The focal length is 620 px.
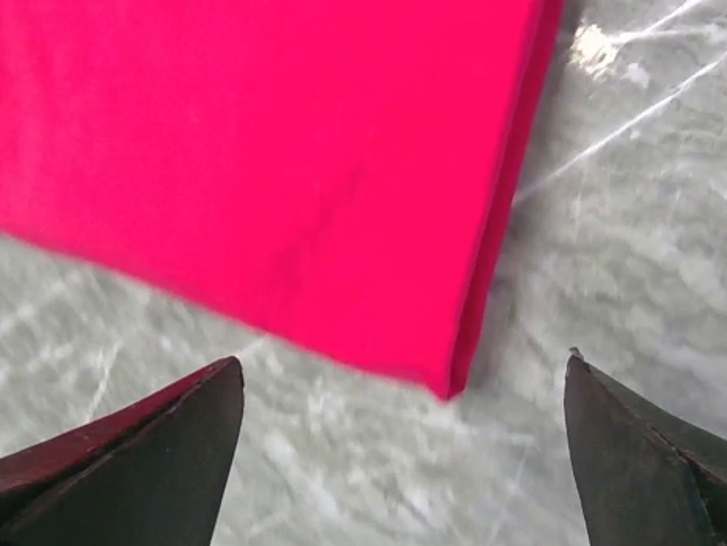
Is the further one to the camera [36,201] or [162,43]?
[36,201]

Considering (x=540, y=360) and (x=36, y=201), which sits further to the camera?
(x=36, y=201)

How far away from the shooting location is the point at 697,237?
19.2 centimetres

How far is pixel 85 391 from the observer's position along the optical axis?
1.130 ft

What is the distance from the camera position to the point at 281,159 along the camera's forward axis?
0.22 metres

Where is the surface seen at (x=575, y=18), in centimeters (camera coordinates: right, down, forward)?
(7.0, -8.4, 20.0)

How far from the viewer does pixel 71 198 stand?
0.923 feet

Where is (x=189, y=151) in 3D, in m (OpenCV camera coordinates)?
(-0.066, -0.046, 0.244)

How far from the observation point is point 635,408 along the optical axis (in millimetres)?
104

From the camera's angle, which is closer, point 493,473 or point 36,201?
point 493,473

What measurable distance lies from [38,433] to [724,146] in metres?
0.38

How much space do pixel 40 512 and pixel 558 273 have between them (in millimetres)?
179

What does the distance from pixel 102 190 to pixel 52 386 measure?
0.477 ft

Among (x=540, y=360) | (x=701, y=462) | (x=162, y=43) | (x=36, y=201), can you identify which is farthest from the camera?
(x=36, y=201)

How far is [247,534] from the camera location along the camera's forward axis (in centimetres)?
30.5

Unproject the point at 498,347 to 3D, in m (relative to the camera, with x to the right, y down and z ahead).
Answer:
(0.051, 0.028, 0.229)

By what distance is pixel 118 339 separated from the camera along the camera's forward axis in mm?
326

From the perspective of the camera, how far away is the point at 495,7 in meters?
0.18

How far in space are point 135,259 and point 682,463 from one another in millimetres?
234

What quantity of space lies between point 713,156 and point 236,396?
160 millimetres

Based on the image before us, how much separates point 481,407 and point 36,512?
0.18m

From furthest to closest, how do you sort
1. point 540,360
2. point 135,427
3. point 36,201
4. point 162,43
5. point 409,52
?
point 36,201 → point 162,43 → point 540,360 → point 409,52 → point 135,427

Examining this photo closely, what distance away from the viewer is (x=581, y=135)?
0.20 m
